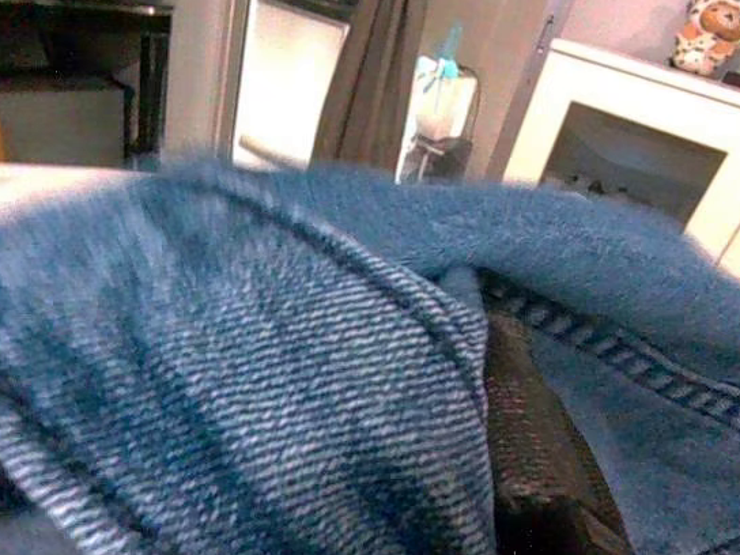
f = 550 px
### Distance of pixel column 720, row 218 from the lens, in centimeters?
79.5 cm

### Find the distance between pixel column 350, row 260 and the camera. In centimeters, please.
6.4 cm

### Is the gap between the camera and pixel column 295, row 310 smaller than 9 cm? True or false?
True

